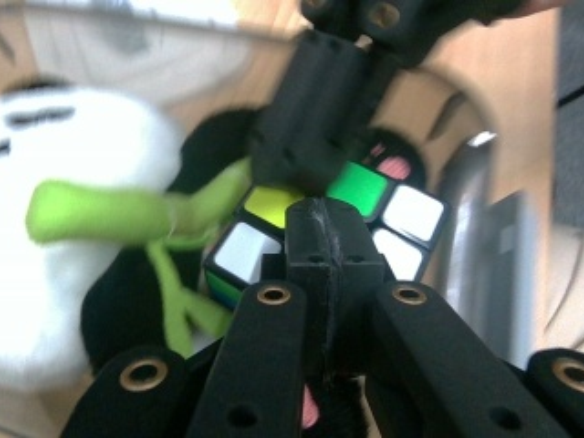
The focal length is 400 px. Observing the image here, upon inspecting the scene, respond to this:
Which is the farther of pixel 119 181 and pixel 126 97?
pixel 126 97

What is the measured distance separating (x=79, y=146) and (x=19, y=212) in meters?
0.031

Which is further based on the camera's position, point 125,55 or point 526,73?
point 526,73

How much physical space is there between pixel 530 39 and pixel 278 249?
1.150ft

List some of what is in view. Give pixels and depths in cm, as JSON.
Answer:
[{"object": "plush panda", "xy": [31, 265], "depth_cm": 12.8}, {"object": "puzzle cube", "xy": [358, 190], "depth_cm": 10.9}]

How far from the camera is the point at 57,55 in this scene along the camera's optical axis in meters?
0.190

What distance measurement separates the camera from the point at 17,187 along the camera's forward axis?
0.432ft

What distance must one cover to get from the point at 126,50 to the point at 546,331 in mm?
322

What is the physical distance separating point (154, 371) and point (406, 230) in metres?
0.073

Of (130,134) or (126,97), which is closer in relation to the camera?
(130,134)

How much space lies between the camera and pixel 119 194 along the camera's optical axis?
112 mm

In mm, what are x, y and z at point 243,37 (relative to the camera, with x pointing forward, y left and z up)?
(169, 21, 78)

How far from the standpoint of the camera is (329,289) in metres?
0.068

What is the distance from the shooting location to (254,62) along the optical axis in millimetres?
175

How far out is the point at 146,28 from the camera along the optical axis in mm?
176

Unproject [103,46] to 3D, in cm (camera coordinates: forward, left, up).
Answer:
(18.5, 9.0, 8.2)

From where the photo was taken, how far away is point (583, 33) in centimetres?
99.0

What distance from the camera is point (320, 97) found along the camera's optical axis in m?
0.092
